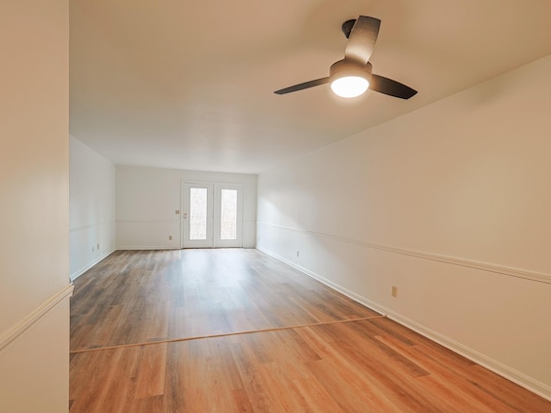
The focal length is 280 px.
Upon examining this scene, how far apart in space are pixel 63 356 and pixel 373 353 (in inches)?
86.2

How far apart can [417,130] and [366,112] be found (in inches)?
22.1

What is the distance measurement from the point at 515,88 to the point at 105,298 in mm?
4791

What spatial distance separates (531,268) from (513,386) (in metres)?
0.85

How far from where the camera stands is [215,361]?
224cm

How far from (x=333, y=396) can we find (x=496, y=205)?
74.2 inches

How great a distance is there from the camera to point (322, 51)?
1881 mm

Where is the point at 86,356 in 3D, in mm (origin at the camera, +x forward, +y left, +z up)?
(2290, 1507, -1199)

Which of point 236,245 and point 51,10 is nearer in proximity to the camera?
point 51,10

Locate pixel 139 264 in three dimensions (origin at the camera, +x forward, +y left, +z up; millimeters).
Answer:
(5759, 2749, -1181)

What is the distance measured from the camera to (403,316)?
9.76 feet

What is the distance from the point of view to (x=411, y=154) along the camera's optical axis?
2.96 meters

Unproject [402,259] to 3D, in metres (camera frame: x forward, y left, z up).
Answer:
(3.03, -1.41, -0.59)

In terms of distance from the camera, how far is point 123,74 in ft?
7.52

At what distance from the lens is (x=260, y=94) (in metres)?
2.64

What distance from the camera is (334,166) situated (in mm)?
4345

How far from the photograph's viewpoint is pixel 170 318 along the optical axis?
307 centimetres

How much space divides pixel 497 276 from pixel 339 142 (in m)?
2.70

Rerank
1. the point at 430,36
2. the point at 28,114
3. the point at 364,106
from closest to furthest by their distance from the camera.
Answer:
1. the point at 28,114
2. the point at 430,36
3. the point at 364,106

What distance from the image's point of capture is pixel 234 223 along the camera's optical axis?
27.7ft

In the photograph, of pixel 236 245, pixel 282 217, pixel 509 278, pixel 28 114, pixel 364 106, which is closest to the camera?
pixel 28 114

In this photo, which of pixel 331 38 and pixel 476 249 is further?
pixel 476 249

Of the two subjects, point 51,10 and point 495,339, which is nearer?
point 51,10
